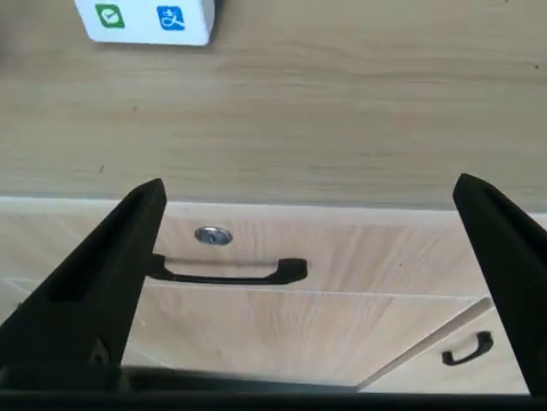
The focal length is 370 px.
Of point [157, 308] and point [50, 356], the lower depth value goes to point [50, 356].
The straight-line distance between point [156, 291] and point [50, 356] is 0.270 m.
Straight-line distance, point [157, 308] to point [486, 340]: 0.342 m.
The distance from the camera to point [112, 282] comes out to 0.083 m.
Point [156, 291] is at a depth of 0.323 m.
Comparing point [486, 340] with point [235, 190], the object at greater depth is point [486, 340].
The image puts point [82, 349] at a depth of 0.067 m.
